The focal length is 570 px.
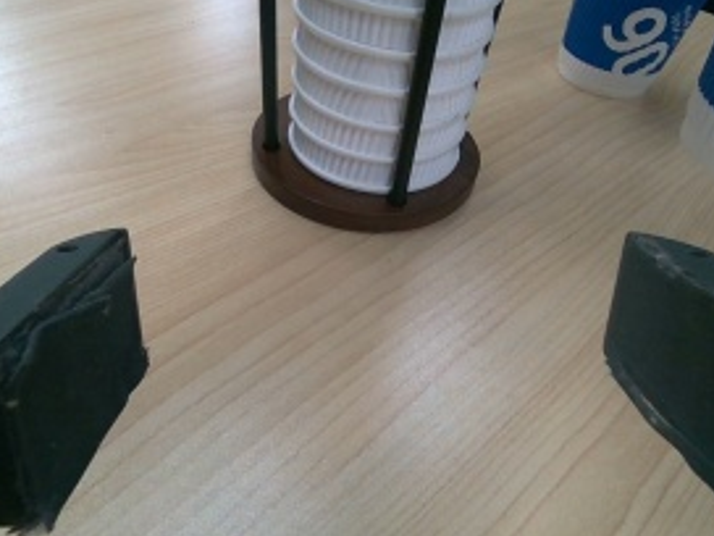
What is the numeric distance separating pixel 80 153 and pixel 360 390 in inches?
6.76

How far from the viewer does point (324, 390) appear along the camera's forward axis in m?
0.182

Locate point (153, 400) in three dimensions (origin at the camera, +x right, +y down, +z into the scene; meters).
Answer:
(-0.062, 0.041, 0.172)

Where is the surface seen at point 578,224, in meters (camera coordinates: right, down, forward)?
(0.100, -0.020, 0.260)

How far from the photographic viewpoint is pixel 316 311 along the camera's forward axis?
0.672 feet

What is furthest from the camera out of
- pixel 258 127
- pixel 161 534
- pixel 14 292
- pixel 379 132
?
pixel 258 127

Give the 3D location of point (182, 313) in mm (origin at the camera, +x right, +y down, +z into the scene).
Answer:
(-61, 16, 197)

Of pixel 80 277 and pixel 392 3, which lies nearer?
pixel 80 277

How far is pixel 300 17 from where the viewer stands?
0.210 m

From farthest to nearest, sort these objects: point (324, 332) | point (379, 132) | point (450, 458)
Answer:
point (379, 132) → point (324, 332) → point (450, 458)

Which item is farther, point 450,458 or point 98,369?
point 450,458

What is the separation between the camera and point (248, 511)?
0.153 m

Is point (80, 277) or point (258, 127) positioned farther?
point (258, 127)

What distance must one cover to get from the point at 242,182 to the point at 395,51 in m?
0.092

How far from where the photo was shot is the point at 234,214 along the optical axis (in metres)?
0.237

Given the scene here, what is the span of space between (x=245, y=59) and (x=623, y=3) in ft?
0.699

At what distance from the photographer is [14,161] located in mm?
244

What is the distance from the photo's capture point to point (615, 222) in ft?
0.869

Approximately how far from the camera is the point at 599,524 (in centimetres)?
16.3

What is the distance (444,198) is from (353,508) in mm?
137

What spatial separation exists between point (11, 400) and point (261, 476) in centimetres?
10.6

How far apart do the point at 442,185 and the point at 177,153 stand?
0.403 ft

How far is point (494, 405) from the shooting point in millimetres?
186
